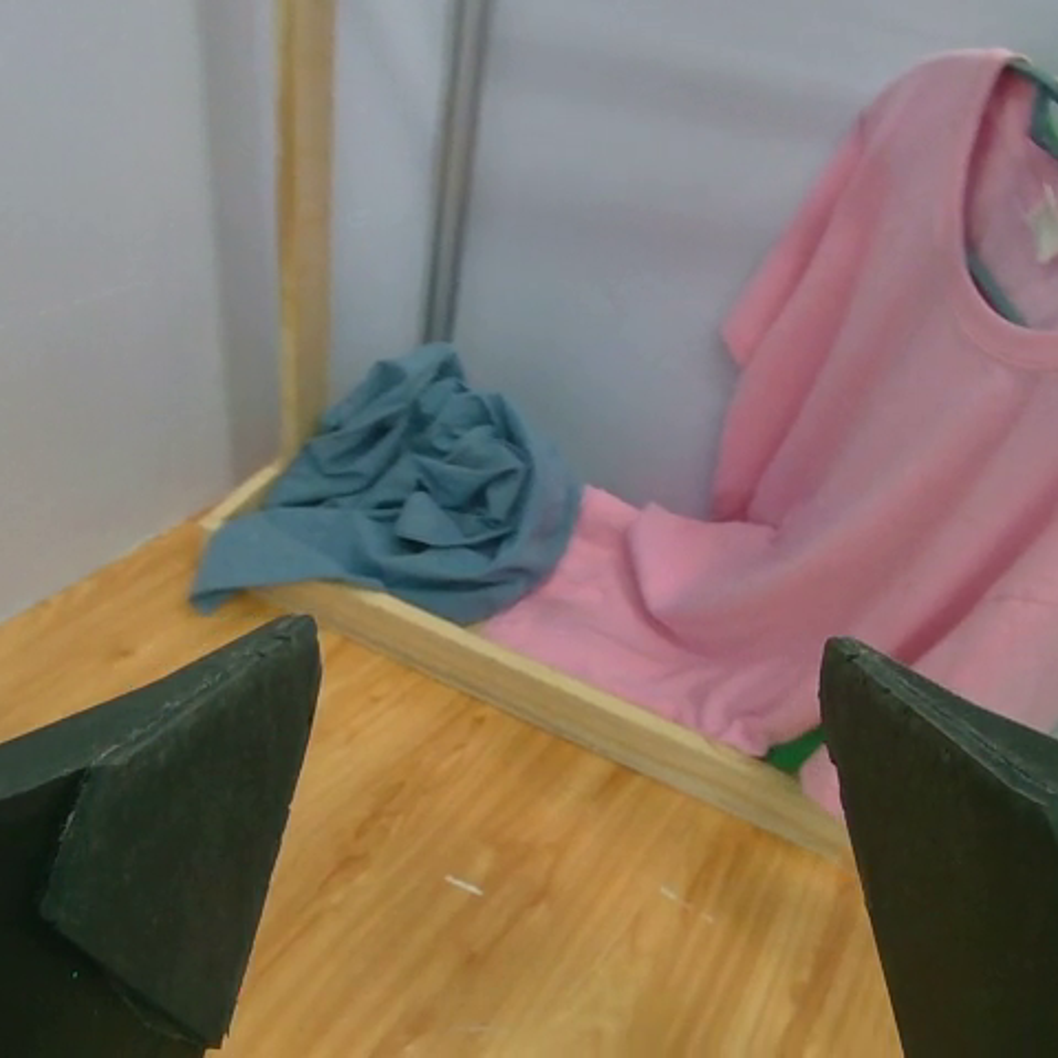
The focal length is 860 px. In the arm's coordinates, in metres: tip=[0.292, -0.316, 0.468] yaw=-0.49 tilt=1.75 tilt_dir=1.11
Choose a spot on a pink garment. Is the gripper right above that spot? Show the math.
Pink garment: pixel (948, 486)
Spot straight below the gripper: below the picture
Offset right in the picture ≈ 0.232 m
Offset up in the picture ≈ 0.289 m
Picture right, in the arm's axes = (cos(yaw), sin(yaw)) = (cos(-0.49), sin(-0.49)) = (0.882, -0.471)
Picture up, in the arm's axes = (-sin(yaw), cos(yaw)) = (0.471, 0.882)
Move = offset right × picture right + offset up × picture up = 0.232 × (0.882, -0.471) + 0.289 × (0.471, 0.882) = (0.341, 0.146) m
Target = tip + move = (0.292, -0.316) + (0.341, 0.146) = (0.633, -0.170) m
Length of the move = √(0.341² + 0.146²) = 0.371 m
Lined up (within 0.02 m)? 0.371 ≥ 0.02, so no
